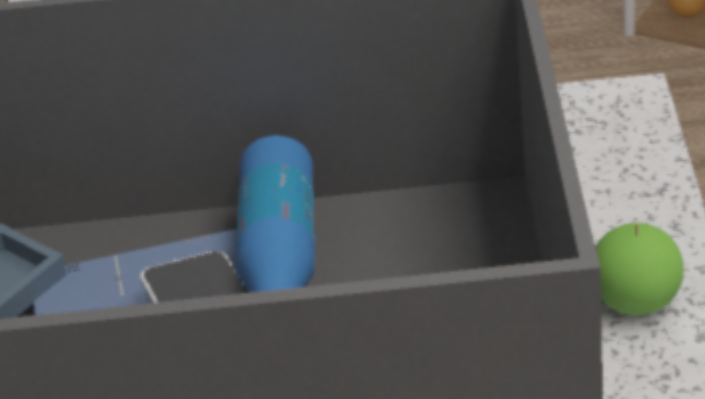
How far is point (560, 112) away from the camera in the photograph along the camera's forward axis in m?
1.249

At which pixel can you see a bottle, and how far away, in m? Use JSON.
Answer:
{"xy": [276, 216], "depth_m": 1.397}

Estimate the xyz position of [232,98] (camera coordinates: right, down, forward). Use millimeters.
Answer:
(-99, -83, 1494)

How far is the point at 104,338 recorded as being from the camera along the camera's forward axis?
1131 millimetres

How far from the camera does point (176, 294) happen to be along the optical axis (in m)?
1.374

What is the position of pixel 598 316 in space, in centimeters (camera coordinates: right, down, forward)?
(15.5, 7.4, 113.7)

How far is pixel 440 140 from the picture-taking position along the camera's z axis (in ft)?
5.013

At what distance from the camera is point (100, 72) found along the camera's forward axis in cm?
147.4

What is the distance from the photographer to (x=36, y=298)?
143.5 cm

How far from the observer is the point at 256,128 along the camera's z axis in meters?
1.513

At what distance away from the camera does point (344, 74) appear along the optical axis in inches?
58.43
